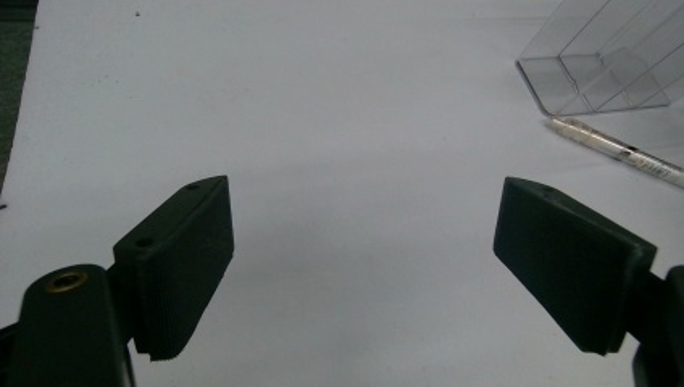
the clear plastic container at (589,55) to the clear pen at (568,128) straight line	86 millimetres
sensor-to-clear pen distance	256 millimetres
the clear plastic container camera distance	290 millimetres
